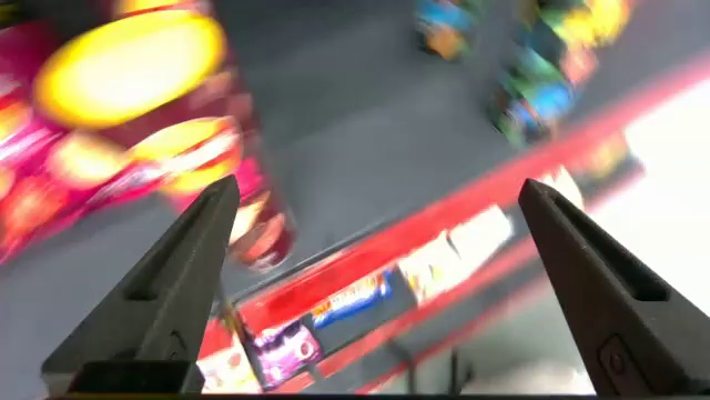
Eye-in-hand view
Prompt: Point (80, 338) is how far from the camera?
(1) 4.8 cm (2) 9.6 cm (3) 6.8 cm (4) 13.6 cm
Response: 3

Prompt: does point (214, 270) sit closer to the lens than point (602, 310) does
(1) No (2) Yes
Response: 1

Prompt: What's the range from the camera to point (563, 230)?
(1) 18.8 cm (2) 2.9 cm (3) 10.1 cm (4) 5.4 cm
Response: 3

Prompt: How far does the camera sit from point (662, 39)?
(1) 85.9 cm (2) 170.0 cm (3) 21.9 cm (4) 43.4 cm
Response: 4

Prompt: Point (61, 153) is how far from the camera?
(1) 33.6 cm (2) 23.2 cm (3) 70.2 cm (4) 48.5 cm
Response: 1

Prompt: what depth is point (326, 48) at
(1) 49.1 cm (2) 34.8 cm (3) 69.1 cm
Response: 1

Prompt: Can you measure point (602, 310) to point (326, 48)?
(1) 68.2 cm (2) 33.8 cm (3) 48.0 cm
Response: 3

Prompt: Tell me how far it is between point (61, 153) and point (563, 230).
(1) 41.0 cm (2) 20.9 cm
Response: 1

